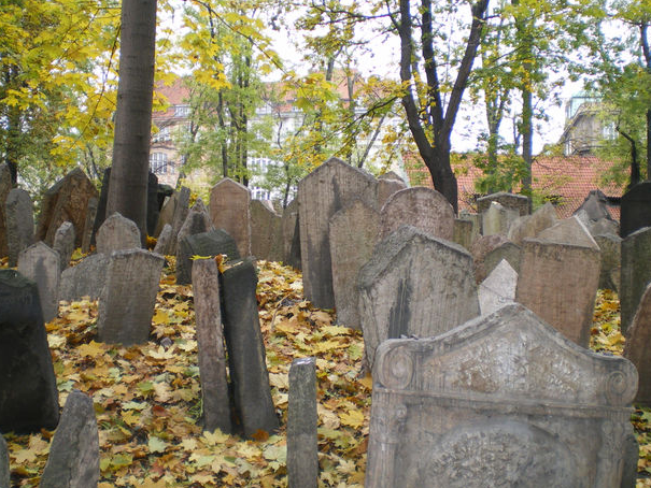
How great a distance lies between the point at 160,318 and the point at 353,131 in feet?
31.8

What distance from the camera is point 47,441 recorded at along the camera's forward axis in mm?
3485

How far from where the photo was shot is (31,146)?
15206 millimetres

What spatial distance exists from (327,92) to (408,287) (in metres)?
5.61

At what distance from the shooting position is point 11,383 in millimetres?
3516

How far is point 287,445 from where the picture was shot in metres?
3.17

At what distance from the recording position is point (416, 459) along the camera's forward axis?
2536mm

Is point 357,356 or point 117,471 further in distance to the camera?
point 357,356

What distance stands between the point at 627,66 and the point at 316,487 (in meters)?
13.0

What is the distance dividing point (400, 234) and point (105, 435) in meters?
2.42

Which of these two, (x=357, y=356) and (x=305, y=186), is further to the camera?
(x=305, y=186)

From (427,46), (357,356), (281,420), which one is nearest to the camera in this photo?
(281,420)

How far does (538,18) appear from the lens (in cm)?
1180

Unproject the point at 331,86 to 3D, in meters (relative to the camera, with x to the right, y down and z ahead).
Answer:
(0.10, -2.46, 8.68)

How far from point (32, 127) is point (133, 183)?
406 inches

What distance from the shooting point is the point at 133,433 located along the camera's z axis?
370 centimetres

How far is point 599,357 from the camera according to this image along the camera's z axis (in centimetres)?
252

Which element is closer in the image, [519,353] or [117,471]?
[519,353]

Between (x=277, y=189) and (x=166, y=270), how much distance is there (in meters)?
24.5

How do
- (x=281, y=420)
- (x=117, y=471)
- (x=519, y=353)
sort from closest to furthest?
(x=519, y=353) → (x=117, y=471) → (x=281, y=420)

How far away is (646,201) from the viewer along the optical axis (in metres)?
9.79

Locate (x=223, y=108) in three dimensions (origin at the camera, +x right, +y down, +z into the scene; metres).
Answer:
(-5.04, -6.71, 27.40)

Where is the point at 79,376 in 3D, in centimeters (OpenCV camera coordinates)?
(-191, 103, 431)
